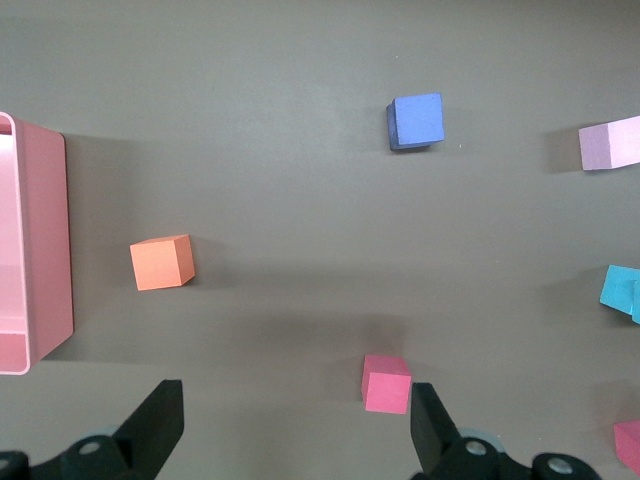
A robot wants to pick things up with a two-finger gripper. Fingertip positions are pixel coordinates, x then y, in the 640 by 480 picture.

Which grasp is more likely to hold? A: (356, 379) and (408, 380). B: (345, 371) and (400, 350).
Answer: A

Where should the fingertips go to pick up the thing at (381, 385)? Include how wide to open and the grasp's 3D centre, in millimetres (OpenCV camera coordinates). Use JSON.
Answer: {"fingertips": [[357, 381], [407, 384]], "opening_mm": 73, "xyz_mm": [87, 202, 562]}

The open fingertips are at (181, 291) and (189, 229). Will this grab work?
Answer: Yes

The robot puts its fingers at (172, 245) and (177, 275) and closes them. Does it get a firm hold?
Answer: No

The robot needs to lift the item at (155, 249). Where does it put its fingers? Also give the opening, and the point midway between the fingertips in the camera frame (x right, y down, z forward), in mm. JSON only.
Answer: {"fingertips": [[161, 290], [167, 231]], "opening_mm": 84, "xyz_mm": [-221, 24, 538]}

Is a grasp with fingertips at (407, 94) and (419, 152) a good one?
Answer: Yes

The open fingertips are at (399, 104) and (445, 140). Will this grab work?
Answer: No

